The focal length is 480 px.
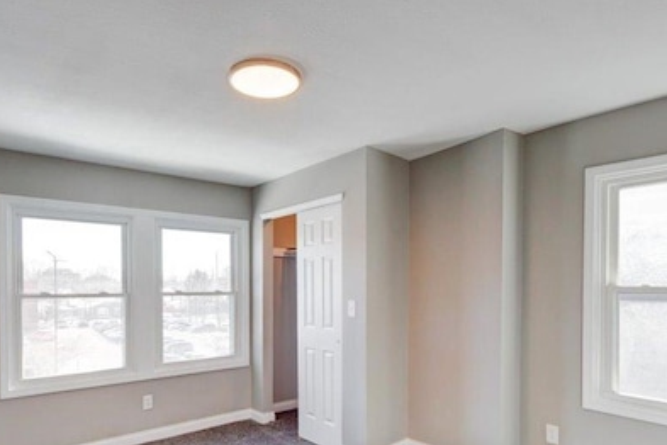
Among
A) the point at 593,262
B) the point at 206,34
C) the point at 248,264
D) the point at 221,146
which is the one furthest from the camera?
the point at 248,264

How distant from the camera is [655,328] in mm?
2675

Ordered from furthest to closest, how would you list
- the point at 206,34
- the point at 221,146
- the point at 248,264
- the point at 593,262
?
the point at 248,264, the point at 221,146, the point at 593,262, the point at 206,34

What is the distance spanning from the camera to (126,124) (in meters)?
3.13

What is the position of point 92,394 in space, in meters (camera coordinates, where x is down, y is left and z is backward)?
(1.41, 1.96, -3.73)

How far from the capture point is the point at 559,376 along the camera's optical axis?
3.02m

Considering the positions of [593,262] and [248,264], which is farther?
[248,264]

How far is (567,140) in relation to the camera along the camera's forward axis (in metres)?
3.15

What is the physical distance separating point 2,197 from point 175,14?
2500 millimetres

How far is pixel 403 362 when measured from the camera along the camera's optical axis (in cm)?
373

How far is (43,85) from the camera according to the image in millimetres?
2541

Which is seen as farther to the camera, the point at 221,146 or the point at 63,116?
the point at 221,146

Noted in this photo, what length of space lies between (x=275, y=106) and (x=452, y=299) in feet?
6.03

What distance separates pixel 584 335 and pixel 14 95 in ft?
11.6

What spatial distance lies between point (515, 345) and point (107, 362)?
10.6 feet

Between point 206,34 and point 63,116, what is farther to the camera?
point 63,116

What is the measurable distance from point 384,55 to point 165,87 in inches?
45.2

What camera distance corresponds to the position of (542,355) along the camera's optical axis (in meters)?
3.13

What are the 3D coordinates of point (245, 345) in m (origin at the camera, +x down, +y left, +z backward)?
(1.25, 0.89, -4.70)

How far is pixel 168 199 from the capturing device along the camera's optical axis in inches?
172

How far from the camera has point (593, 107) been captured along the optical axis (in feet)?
9.53

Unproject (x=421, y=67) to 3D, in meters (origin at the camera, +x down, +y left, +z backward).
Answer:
(-0.72, -0.42, -2.38)

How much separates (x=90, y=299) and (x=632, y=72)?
13.0ft
